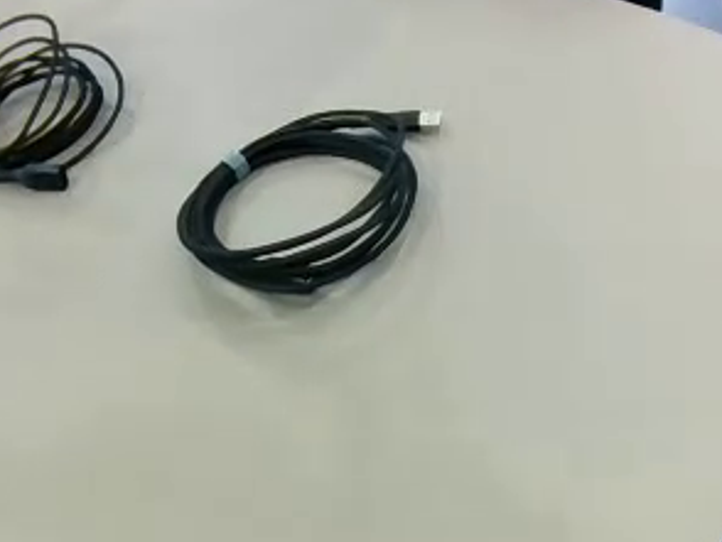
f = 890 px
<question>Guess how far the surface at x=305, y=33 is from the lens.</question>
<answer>About 65.4 centimetres.</answer>
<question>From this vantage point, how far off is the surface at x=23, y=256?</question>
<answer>Roughly 54.7 centimetres from the viewpoint.</answer>
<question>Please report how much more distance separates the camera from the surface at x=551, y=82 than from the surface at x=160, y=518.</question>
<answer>The gap is 16.2 centimetres.</answer>
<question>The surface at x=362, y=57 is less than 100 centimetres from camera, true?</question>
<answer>yes</answer>
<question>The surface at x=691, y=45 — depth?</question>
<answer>57.3 centimetres or so.</answer>
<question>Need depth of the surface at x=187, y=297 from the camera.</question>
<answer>About 49.4 centimetres from the camera.</answer>
